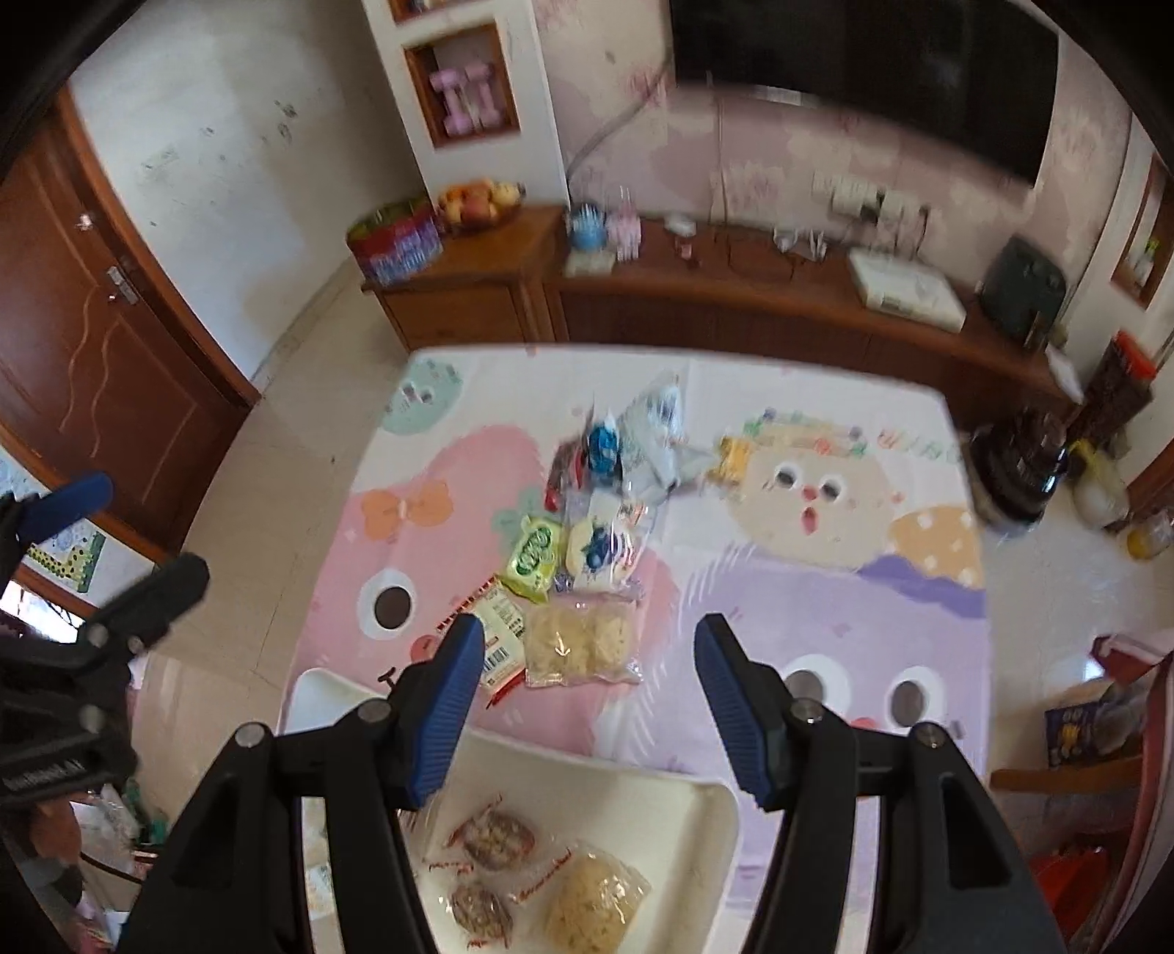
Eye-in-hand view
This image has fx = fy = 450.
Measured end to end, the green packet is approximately 2.7 in.
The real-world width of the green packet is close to 1.7 in.
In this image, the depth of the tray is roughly 11.0 in.
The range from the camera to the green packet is 14.3 in.
